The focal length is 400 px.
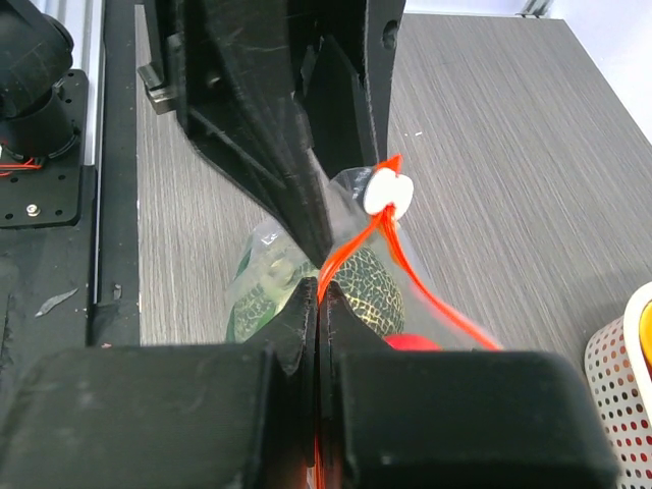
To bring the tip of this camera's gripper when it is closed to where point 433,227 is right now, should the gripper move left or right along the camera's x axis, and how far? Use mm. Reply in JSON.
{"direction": "right", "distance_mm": 121}

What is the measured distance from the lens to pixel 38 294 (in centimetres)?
34.0

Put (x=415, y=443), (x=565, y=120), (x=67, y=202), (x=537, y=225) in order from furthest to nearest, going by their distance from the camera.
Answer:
(x=565, y=120) → (x=537, y=225) → (x=67, y=202) → (x=415, y=443)

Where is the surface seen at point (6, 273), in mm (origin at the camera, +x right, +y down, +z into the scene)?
(-279, 26, 342)

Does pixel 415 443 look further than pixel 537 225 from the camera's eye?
No

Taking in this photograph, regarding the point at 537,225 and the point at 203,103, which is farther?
the point at 537,225

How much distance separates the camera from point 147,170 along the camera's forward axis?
1.365 ft

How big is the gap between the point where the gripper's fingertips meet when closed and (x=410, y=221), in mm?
311

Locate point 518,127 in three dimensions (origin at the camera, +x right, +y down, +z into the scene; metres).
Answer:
(0.262, -0.160, 0.546)

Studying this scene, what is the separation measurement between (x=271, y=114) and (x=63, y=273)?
324 mm

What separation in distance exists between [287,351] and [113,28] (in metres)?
0.582

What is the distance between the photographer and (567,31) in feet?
2.232

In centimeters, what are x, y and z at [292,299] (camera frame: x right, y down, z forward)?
(-1.1, 1.7, 12.3)

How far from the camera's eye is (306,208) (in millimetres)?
143

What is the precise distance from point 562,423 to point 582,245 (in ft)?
1.721

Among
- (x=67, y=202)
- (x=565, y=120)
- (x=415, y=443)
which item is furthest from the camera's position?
(x=565, y=120)

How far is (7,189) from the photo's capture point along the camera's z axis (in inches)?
14.59

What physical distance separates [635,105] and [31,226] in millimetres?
800

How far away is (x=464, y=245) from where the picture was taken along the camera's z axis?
442 mm

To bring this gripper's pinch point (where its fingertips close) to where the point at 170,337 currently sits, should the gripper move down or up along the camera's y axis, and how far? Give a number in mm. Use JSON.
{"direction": "down", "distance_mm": 63}

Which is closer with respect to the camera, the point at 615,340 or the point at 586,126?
the point at 615,340

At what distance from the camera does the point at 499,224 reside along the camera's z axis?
464 mm

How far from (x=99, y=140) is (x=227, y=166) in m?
0.341

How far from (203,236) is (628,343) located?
0.385 meters

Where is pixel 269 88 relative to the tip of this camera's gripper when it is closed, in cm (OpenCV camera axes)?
(-1.4, -6.4, -3.2)

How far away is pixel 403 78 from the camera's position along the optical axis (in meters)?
0.551

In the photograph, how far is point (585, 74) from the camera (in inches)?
24.79
